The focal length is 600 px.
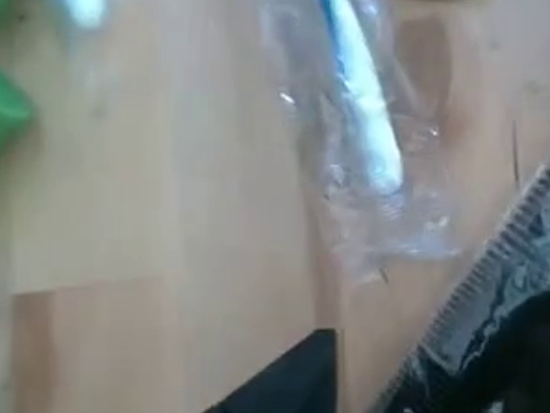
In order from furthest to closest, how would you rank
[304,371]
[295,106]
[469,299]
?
[295,106], [469,299], [304,371]

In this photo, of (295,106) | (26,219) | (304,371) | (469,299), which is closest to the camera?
(304,371)

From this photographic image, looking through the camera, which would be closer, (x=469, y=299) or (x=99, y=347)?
(x=469, y=299)

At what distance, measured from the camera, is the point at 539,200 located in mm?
116

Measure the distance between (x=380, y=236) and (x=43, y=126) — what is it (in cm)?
9.4

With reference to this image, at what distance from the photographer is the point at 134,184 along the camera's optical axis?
15.5 cm

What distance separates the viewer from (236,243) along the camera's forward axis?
0.463ft

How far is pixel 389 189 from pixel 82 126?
82 mm

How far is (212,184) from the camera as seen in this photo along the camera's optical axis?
14.7 cm

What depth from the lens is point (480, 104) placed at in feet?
0.41

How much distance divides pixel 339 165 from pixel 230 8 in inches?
1.98

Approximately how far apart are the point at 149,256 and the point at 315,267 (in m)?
0.04

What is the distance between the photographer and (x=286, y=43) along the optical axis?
0.15m

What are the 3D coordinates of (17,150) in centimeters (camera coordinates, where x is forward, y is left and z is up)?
(17.0, 6.5, 1.4)

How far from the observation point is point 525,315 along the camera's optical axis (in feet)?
0.36

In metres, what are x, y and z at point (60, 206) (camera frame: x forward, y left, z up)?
(0.161, 0.052, 0.000)

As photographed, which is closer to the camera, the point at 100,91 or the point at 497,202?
the point at 497,202

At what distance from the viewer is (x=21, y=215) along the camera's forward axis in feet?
0.54

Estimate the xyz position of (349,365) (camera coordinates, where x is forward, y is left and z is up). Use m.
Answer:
(0.125, -0.016, -0.034)

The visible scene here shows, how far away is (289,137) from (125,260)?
4.9cm

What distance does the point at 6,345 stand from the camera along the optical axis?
0.521 ft

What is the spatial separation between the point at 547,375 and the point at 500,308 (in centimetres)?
2.7
